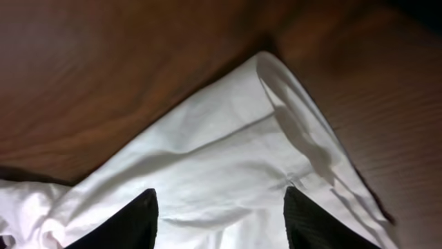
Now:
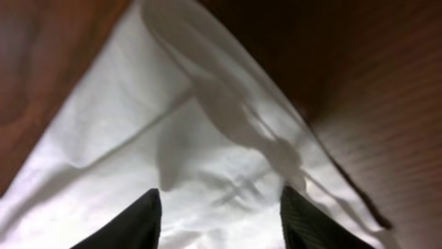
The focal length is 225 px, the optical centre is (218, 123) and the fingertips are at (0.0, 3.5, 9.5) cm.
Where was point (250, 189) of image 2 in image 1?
[297, 182]
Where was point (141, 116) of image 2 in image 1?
[236, 124]
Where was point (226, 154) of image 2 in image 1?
[285, 155]
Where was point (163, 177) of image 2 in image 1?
[239, 165]
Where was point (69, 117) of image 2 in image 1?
[177, 119]
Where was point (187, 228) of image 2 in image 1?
[243, 205]
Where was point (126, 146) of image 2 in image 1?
[221, 141]
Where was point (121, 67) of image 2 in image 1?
[234, 93]
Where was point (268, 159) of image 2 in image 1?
[311, 163]
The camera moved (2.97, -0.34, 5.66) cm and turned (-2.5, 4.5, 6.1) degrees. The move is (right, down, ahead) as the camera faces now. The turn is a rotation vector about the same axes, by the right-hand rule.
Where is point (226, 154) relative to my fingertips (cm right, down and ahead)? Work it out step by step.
Same point in image 1: (285, 155)
Lens distortion: small
Corrected for the turn = (285, 155) rotated by (2.5, -4.5, -6.1) degrees = (268, 138)
Shift in x = 268 − 226 = 42 px
Pixels from centre = 268 − 218 = 50 px
Depth = (focal length × move right − pixels from centre × move ahead) / shift = (225 × 2.97 − 50 × 5.66) / 42 = (668.25 − 283) / 42 = 385.25 / 42 = 9.2 cm
Right of the camera = (x − centre x) × depth / focal length = (226 − 218) × 9.2 / 225 = 0.3 cm
Down from the camera = (y − centre y) × depth / focal length = (154 − 123) × 9.2 / 225 = 1.3 cm
From the fingertips = (right, down, depth) − fingertips = (0.3, 1.3, 9.2) − (0.0, 3.5, 9.5) = (0.3, -2.2, -0.3) cm
Between the fingers? no
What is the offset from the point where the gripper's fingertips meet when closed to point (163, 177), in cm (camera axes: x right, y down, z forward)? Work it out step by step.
Same point in image 1: (239, 165)
Lens distortion: small
Corrected for the turn = (239, 165) rotated by (2.5, -4.5, -6.1) degrees = (225, 153)
Shift in x = 225 − 163 = 62 px
Pixels from centre = 225 − 218 = 7 px
Depth = (focal length × move right − pixels from centre × move ahead) / shift = (225 × 2.97 − 7 × 5.66) / 62 = (668.25 − 39.62) / 62 = 628.63 / 62 = 10.1 cm
Right of the camera = (x − centre x) × depth / focal length = (163 − 218) × 10.1 / 225 = -2.5 cm
Down from the camera = (y − centre y) × depth / focal length = (177 − 123) × 10.1 / 225 = 2.4 cm
From the fingertips = (right, down, depth) − fingertips = (-2.5, 2.4, 10.1) − (0.0, 3.5, 9.5) = (-2.5, -1.1, 0.6) cm
Between the fingers? maybe
